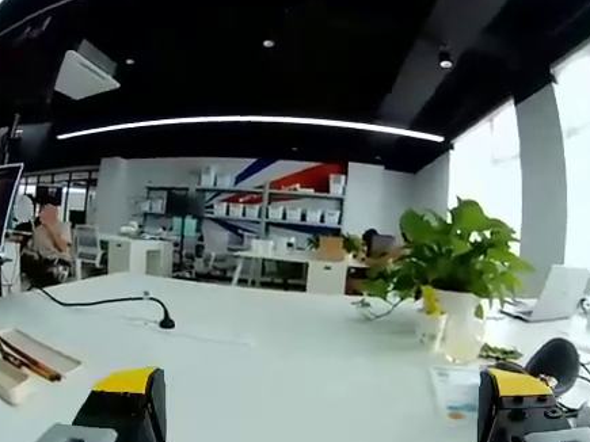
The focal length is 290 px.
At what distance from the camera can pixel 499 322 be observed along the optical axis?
0.73 meters

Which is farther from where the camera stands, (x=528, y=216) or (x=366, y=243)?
(x=366, y=243)

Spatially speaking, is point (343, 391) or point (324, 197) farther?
point (324, 197)

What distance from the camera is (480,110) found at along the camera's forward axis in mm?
2712

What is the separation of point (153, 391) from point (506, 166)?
10.485 feet

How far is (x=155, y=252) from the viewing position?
3.59 m

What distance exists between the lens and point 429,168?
14.393 feet

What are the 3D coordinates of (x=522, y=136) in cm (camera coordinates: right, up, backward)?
(207.0, 85.4, -196.1)

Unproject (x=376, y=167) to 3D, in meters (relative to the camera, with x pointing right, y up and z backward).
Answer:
(1.479, 1.006, -5.088)

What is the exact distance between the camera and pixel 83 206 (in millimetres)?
4816

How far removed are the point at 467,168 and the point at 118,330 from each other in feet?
12.52

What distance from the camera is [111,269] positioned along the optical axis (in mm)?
2975

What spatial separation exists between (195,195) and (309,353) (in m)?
3.82

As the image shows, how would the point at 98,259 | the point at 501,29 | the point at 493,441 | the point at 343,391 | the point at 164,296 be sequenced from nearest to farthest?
1. the point at 493,441
2. the point at 343,391
3. the point at 164,296
4. the point at 501,29
5. the point at 98,259

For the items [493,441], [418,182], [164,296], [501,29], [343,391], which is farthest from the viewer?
[418,182]

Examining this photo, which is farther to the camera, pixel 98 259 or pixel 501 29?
pixel 98 259

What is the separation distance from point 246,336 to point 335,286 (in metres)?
2.34

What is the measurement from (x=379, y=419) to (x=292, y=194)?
493.2cm

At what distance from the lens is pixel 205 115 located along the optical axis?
3.82m

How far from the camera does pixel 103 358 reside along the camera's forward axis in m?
0.36

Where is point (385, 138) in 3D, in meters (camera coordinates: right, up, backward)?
(1.537, 1.445, -4.656)

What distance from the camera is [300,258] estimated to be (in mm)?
2974

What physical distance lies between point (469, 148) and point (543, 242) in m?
1.83
